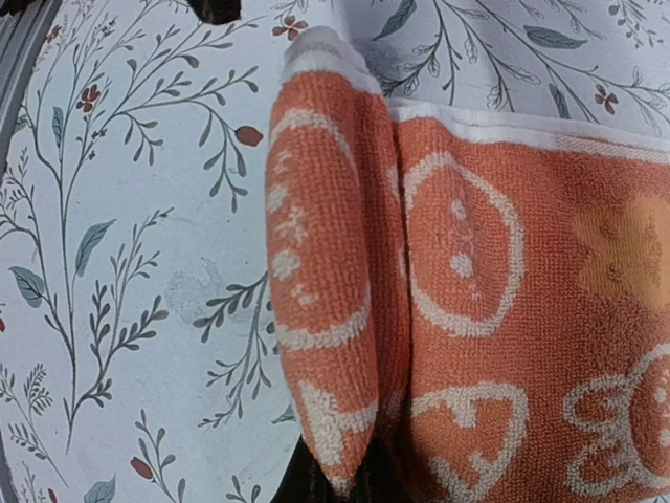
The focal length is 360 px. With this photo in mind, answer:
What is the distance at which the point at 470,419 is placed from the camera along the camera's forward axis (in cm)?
8.2

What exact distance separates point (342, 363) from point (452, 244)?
42mm

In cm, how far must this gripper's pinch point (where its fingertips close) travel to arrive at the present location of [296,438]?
1.9

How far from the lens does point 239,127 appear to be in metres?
0.12

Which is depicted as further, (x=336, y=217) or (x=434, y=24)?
(x=434, y=24)

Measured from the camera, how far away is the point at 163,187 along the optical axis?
0.12 m

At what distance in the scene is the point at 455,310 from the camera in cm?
8.6

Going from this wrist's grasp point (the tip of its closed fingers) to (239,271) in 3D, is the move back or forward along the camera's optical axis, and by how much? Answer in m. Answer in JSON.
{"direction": "forward", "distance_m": 0.021}

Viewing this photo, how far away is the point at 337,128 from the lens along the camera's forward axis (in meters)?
0.08

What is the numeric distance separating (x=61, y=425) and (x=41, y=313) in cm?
5.0

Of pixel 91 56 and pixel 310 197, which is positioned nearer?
pixel 310 197

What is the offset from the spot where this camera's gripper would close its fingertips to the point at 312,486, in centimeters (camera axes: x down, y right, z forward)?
(-0.4, -0.6, -3.2)

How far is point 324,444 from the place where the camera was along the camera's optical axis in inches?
2.62

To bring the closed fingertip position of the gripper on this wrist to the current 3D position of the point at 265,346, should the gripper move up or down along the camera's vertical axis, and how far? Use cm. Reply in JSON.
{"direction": "up", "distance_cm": 2.1}

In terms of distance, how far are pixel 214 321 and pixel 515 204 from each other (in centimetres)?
10.2

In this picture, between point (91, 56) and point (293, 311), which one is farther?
point (91, 56)

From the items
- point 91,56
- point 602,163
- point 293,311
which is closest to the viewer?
point 293,311

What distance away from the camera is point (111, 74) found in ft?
0.45

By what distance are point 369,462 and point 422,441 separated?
0.02 meters

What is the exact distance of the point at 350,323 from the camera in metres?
0.07

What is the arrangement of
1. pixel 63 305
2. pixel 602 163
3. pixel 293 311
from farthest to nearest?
pixel 63 305 → pixel 602 163 → pixel 293 311

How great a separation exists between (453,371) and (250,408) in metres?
0.07

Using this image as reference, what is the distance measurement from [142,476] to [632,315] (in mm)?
183

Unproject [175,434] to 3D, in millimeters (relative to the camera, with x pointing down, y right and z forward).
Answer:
(66, -57, 106)

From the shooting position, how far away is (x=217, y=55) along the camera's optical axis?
5.16 inches

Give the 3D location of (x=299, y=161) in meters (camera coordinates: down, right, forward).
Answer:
(-0.018, -0.008, 0.074)

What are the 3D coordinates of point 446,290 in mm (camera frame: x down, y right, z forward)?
(11, 28, 87)
